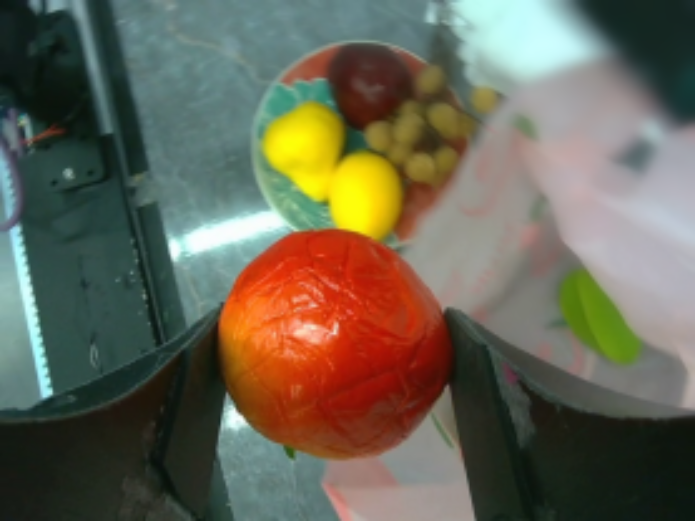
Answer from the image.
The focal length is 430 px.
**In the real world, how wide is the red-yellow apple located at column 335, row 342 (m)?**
0.068

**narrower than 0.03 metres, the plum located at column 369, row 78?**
no

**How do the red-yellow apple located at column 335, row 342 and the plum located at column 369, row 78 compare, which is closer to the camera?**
red-yellow apple

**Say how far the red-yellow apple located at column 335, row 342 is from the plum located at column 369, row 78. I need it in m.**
0.323

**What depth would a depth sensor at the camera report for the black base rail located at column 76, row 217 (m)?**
0.449

